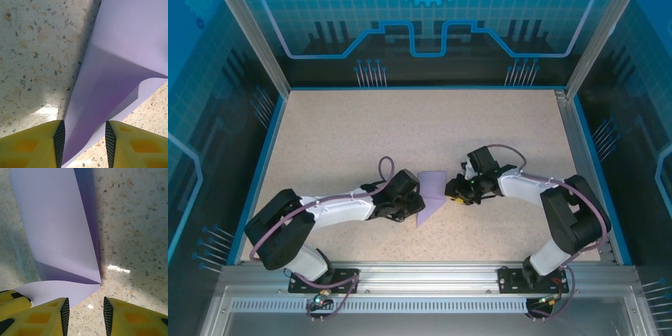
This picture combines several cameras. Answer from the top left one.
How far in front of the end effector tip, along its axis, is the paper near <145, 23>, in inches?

2.5 inches.

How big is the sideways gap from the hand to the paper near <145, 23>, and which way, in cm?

Right: 4.7 centimeters.

